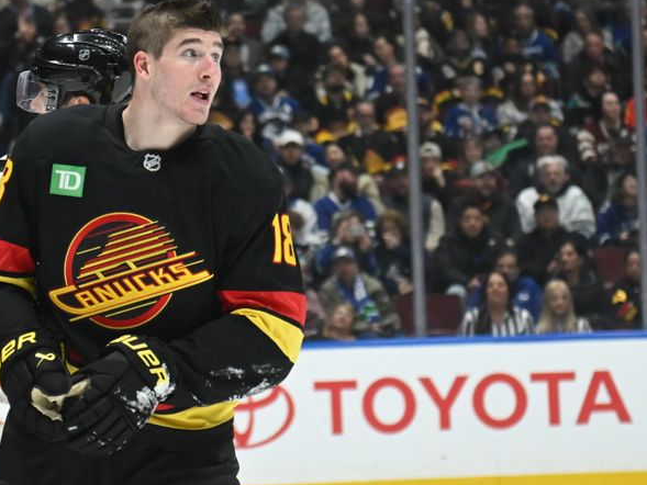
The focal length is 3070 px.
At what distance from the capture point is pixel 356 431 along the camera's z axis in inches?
505

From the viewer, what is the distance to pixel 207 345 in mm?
4815

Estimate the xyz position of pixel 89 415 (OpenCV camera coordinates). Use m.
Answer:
(-0.35, 0.26, 4.58)

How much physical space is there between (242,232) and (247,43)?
29.0 feet

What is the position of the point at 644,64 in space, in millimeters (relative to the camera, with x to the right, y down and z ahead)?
(1416, -788, 13549)

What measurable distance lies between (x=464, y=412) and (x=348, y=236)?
0.98 meters

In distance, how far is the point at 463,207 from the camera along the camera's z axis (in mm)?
13322

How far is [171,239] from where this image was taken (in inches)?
192

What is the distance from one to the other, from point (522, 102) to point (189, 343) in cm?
888

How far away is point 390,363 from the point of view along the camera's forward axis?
12.9 metres

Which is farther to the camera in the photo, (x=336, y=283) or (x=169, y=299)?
(x=336, y=283)

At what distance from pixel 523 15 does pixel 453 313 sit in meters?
1.44

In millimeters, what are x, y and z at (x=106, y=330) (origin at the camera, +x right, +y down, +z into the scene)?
(-351, 143, 4946)

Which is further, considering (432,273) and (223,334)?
(432,273)

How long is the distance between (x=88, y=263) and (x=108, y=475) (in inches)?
13.6

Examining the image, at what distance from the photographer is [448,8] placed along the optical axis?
13.6 meters

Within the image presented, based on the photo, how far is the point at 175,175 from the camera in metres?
4.88

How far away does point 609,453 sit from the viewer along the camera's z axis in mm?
13038

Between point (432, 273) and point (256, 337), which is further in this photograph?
point (432, 273)

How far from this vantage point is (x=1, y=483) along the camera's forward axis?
4.99 m

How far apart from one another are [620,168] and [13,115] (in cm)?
266
